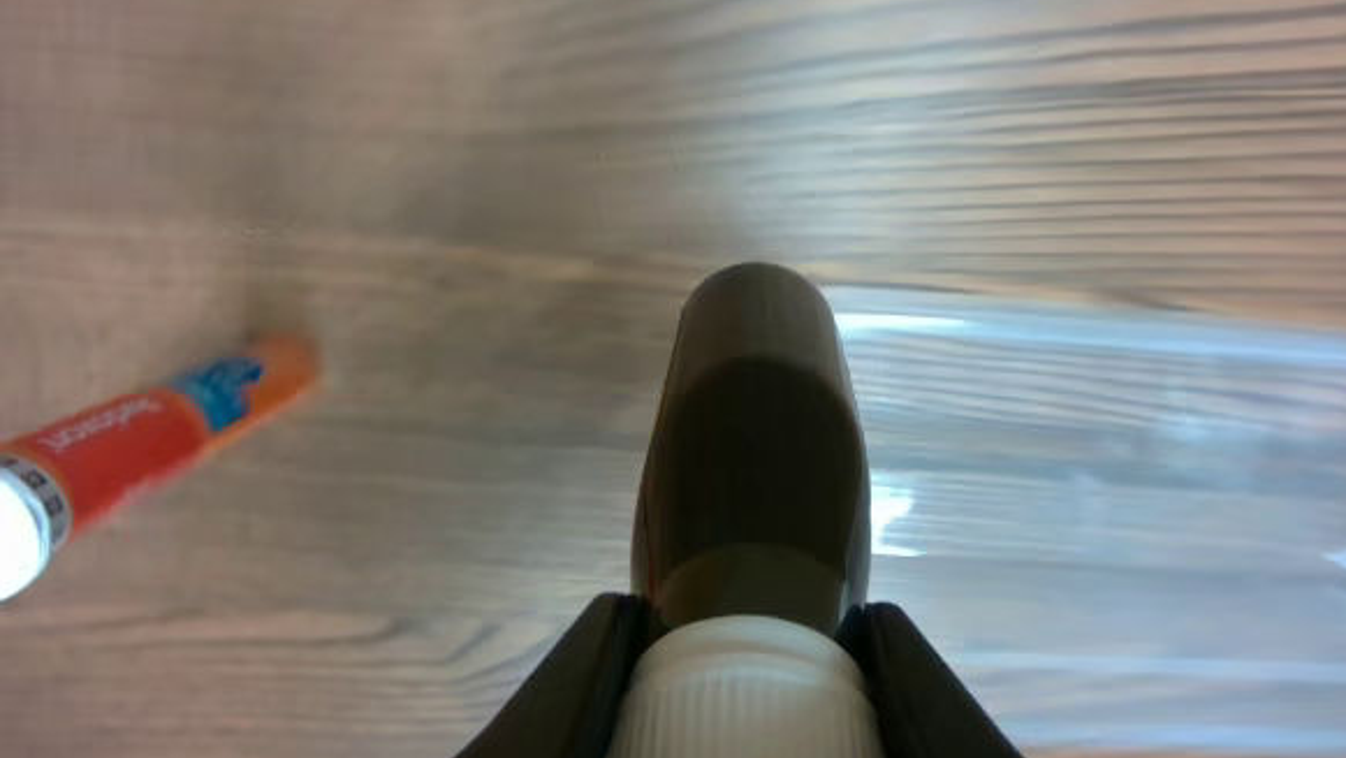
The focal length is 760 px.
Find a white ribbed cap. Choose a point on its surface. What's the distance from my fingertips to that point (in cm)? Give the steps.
Where the fingertips would meet: at (736, 635), depth ≈ 9.5 cm
White ribbed cap: at (728, 738), depth ≈ 6.5 cm
Forward = object depth - fingertip depth = 6.5 - 9.5 = -3.0 cm
Right of the fingertips ≈ 0.0 cm
Down from the fingertips ≈ -0.2 cm
Distance = √(forward² + right² + down²) = √((-3.0)² + 0.0² + (-0.2)²) = 3.0 cm
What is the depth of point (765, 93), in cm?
26.8
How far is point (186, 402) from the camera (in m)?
0.219
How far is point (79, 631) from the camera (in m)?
0.309
